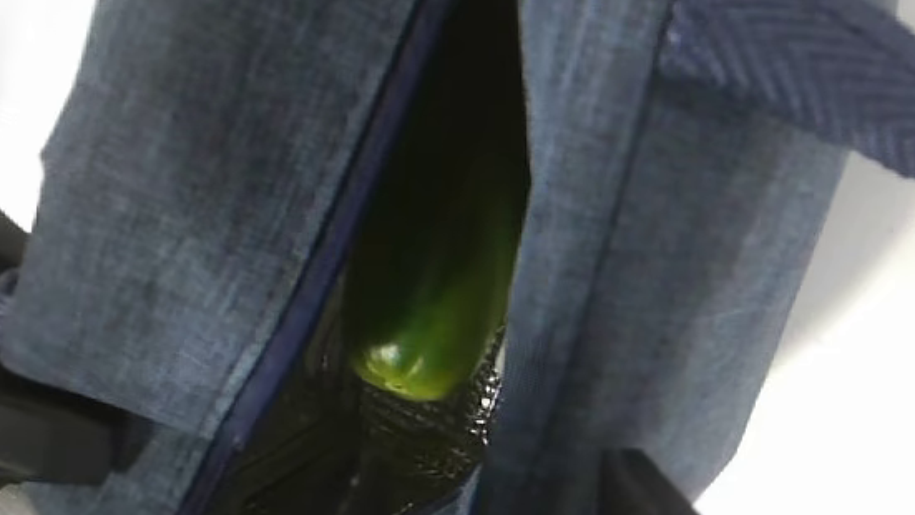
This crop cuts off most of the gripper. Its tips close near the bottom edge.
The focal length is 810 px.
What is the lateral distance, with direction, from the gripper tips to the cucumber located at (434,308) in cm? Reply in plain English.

I'd say 1.2 centimeters left.

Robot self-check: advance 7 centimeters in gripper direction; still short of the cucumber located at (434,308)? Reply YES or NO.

YES

